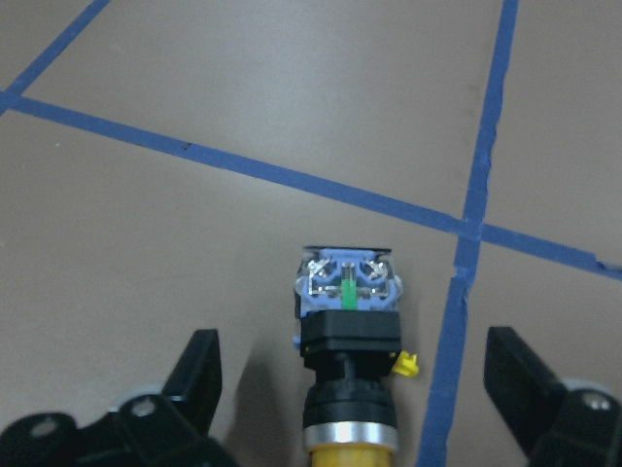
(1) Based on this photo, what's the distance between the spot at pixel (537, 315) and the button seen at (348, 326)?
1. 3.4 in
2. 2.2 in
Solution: 1
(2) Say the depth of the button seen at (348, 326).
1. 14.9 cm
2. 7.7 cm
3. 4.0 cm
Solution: 1
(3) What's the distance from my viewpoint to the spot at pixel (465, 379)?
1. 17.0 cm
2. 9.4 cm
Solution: 1
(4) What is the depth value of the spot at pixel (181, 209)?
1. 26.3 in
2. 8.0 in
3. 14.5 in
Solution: 2
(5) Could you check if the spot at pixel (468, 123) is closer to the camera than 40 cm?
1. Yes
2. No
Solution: 1
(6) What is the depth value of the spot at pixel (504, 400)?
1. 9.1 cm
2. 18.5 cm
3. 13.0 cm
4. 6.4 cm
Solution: 3
